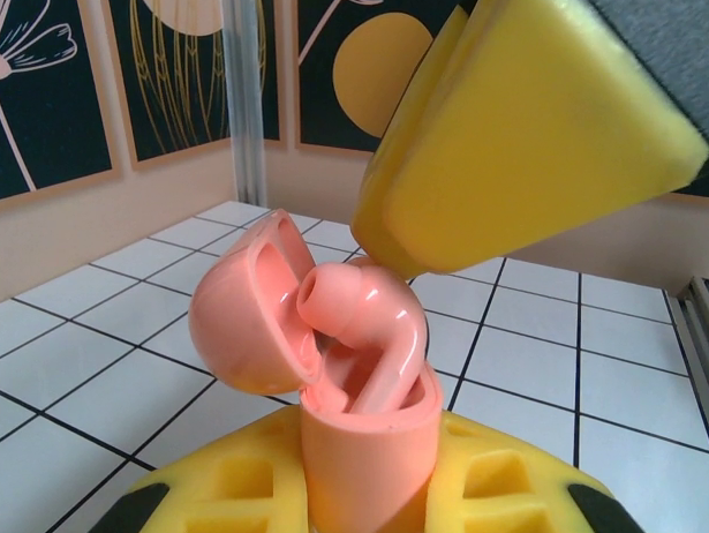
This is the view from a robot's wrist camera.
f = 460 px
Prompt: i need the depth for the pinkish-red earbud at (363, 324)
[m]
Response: Maybe 0.07m.

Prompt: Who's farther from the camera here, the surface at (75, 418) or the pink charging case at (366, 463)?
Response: The surface at (75, 418) is deeper.

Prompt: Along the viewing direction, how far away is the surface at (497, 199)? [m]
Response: Estimated at 0.06m.

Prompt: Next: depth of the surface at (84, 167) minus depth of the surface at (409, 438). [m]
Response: About 0.51m further away.

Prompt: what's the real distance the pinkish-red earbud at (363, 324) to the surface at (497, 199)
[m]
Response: Around 0.03m.

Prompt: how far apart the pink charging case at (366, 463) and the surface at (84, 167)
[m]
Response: Best guess: 0.63m.

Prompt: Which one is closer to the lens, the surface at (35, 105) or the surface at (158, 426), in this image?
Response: The surface at (158, 426), by the look of it.

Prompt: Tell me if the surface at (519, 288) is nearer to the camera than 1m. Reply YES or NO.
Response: YES

